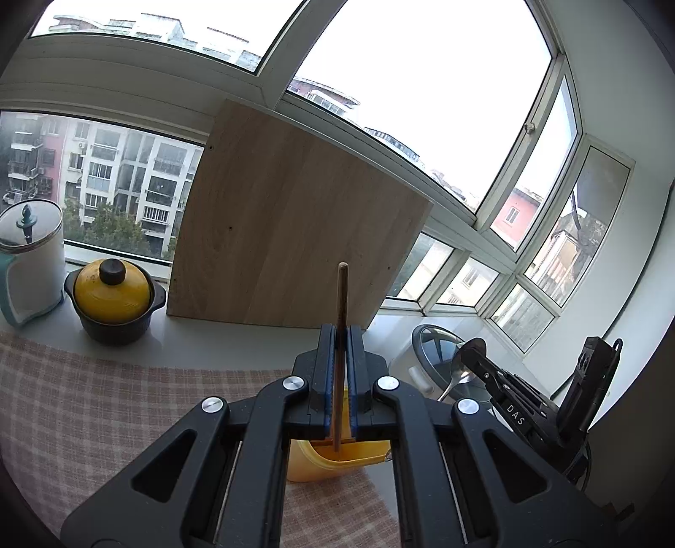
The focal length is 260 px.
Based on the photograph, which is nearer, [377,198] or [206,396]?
[206,396]

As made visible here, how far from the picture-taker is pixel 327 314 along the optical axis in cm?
65.5

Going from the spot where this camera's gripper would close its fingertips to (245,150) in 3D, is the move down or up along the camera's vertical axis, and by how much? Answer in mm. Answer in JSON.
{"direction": "up", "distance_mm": 224}

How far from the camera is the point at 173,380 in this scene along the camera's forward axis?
1.088 feet

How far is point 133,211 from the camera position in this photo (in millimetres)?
424

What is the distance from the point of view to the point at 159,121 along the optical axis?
305 millimetres

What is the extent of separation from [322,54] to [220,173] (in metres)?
0.329

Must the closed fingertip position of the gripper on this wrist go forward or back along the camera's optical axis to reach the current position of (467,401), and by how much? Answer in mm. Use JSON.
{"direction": "back", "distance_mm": 64}

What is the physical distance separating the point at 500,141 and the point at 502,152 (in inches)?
2.30

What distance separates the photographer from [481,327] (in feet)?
4.555

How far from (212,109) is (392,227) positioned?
0.474 metres

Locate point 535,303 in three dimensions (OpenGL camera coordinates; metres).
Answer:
(1.251, -0.237, -1.286)

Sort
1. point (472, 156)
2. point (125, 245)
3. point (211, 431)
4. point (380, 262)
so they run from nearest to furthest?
point (211, 431), point (125, 245), point (380, 262), point (472, 156)

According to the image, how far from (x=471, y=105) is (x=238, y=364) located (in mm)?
950

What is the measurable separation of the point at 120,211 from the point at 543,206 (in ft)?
6.271

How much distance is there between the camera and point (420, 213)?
647 mm

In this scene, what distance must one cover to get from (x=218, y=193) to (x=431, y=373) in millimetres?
514

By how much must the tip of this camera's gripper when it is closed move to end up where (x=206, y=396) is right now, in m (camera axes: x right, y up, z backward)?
(-0.215, -0.178, -0.215)

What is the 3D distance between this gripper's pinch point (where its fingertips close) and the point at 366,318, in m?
0.634

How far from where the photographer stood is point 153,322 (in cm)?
39.9

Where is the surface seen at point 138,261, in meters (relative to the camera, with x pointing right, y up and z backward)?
(-0.460, 0.011, -0.468)

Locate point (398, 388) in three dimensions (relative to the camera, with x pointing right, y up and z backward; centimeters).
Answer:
(2.0, -4.0, -7.7)

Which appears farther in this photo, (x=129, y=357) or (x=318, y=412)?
(x=129, y=357)

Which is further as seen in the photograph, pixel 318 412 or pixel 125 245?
pixel 125 245

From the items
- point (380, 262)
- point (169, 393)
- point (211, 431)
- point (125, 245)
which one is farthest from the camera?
point (380, 262)

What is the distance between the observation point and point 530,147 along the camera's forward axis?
0.769 metres

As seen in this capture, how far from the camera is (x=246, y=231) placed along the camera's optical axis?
447 mm
